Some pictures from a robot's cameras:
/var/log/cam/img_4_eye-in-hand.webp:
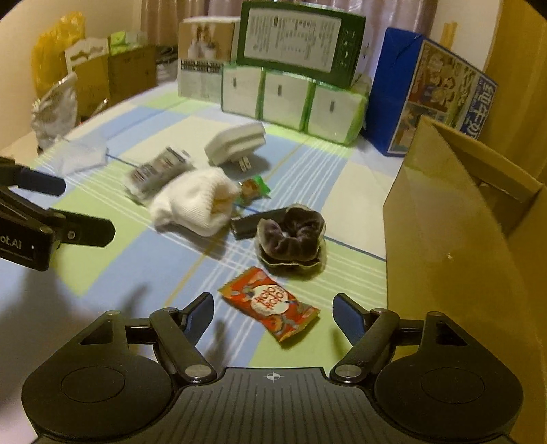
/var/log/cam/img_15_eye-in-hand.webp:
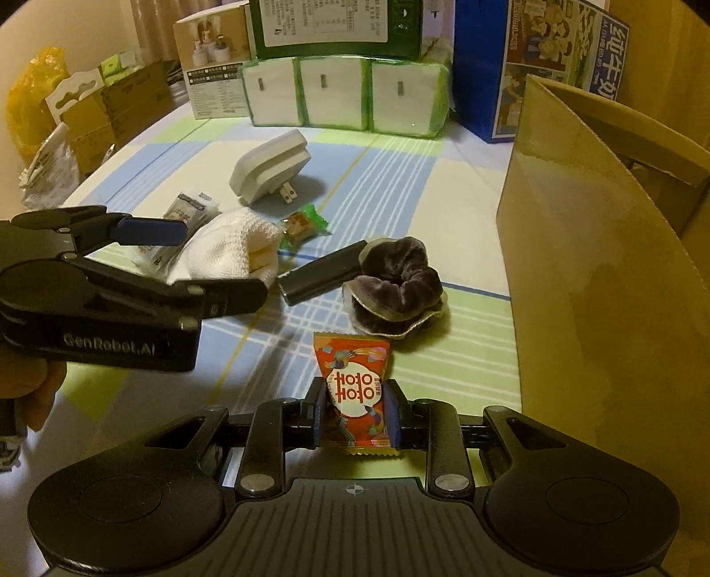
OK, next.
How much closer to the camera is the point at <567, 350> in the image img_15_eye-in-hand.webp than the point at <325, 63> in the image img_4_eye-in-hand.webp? 8.0 in.
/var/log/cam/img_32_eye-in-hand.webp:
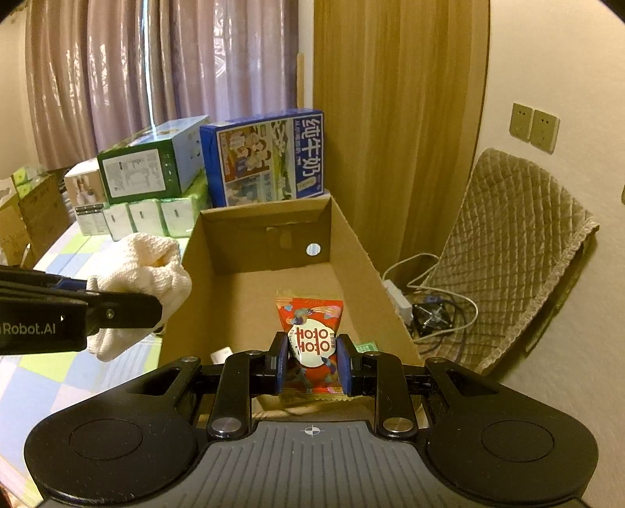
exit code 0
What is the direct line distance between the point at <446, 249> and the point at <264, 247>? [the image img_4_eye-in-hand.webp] Around 5.3 in.
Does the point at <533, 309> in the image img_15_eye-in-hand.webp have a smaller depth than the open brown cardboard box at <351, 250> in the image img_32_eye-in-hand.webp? Yes.
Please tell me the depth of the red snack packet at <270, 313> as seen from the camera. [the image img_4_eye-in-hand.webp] Around 6.8 in.
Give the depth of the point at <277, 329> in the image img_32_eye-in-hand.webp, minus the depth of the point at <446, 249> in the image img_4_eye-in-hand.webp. 11.2 in.
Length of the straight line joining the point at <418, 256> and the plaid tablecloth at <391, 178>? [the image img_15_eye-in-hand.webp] Around 5.6 in.
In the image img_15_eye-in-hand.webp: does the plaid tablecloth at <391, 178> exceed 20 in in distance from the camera No.
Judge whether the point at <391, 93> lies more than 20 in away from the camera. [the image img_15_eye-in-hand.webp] No.
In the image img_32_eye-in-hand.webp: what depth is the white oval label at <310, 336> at Around 5.5 in.
